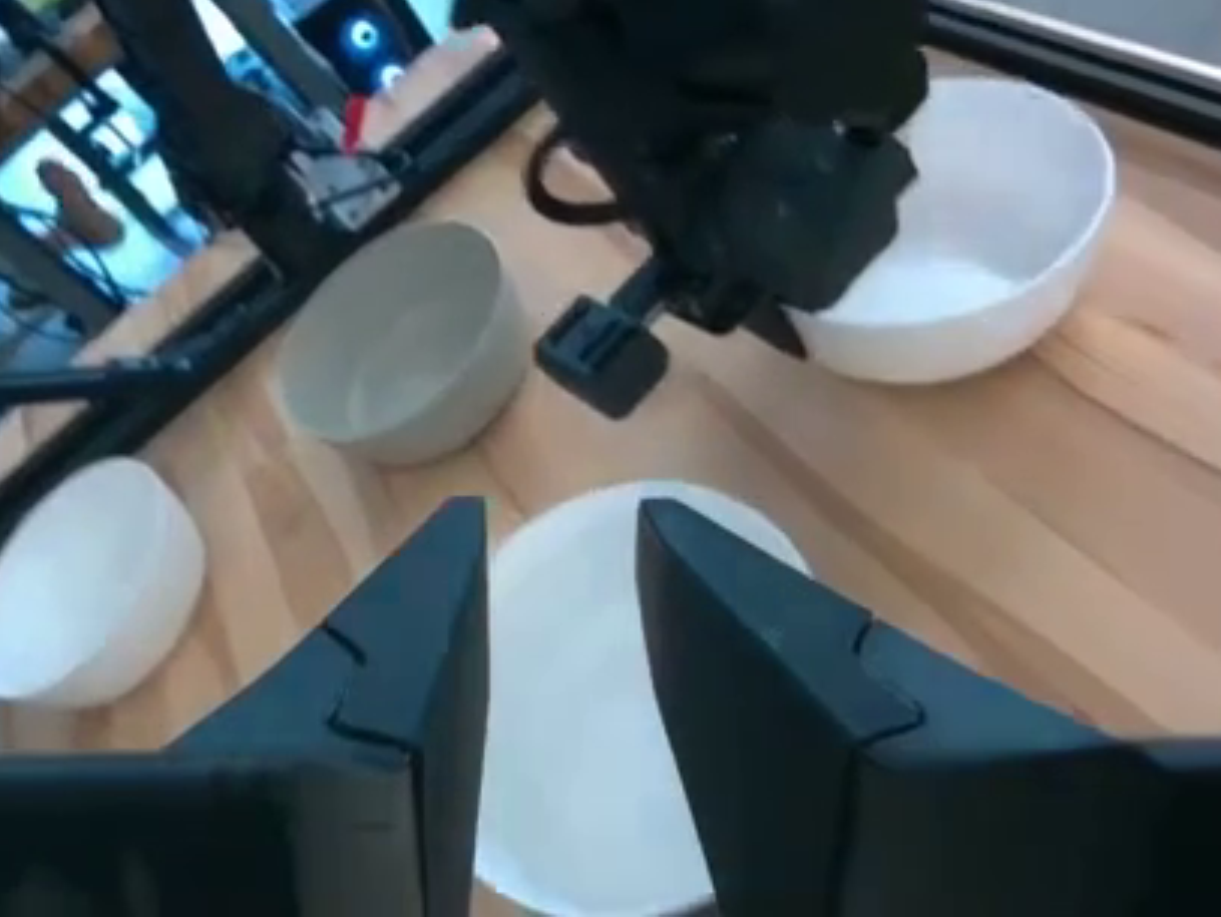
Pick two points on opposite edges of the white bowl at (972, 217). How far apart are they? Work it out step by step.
Physical size ~ 14.0 cm
Edges: (888, 382), (1059, 96)
Size in pixels = sqrt((1059 - 888)**2 + (382 - 96)**2) = 333 px
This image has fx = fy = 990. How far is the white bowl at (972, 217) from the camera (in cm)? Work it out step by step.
Depth = focal length * physical size / size in pixels = 990 * 14.0 / 333 = 41.6 cm
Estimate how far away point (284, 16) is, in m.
1.971
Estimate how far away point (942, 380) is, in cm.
41.3
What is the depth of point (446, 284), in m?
0.630
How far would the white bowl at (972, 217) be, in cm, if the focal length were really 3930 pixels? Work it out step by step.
Depth = focal length * physical size / size in pixels = 3930 * 14.0 / 333 = 165.2 cm
